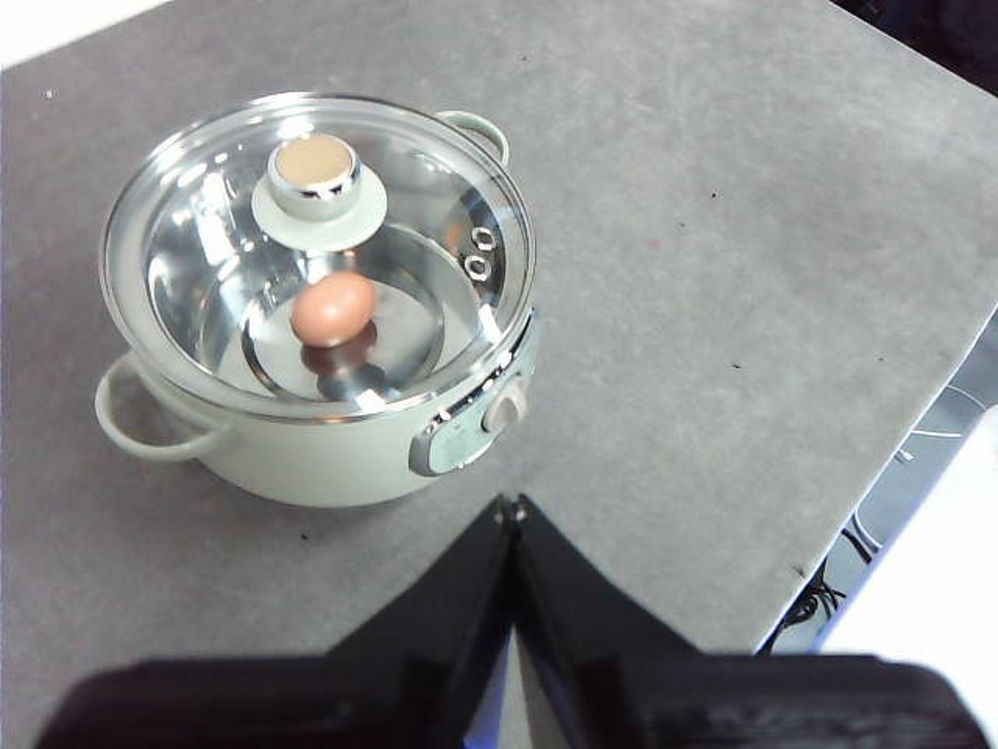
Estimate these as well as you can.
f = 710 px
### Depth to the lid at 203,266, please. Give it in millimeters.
440mm

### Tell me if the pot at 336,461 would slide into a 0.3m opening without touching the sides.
Yep

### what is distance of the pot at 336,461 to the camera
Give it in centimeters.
38.7cm

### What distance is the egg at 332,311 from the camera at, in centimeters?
45.6cm

